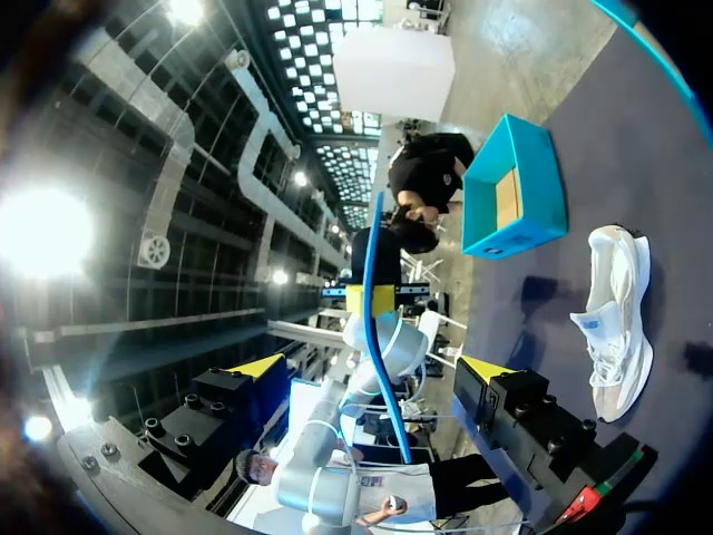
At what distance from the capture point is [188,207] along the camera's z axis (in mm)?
3376

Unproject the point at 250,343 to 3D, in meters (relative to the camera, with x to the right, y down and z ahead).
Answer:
(-3.387, 1.934, 5.680)

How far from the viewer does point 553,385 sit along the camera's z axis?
0.346m

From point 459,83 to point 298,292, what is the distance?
7637 mm

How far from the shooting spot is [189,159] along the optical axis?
3025 millimetres

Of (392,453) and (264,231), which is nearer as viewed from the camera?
(392,453)

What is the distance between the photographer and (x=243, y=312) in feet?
18.490

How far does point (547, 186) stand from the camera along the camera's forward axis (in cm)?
38.5

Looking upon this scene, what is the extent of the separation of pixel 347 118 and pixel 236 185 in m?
3.775

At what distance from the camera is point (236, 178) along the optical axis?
4.522 metres

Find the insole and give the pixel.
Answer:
[371, 299]

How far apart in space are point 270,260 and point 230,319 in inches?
85.53

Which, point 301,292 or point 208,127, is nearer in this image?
point 208,127

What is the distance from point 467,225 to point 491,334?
1.247ft

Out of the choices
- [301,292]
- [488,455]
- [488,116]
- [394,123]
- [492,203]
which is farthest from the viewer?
[301,292]

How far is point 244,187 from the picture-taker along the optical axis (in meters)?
4.847

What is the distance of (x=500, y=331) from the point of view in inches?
25.27

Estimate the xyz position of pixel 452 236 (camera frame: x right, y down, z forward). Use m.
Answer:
(1.386, -0.641, 3.838)
